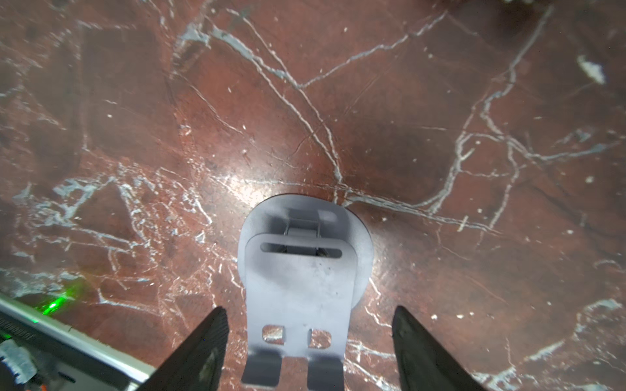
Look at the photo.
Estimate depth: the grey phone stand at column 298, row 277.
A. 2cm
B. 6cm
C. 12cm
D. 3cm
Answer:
C
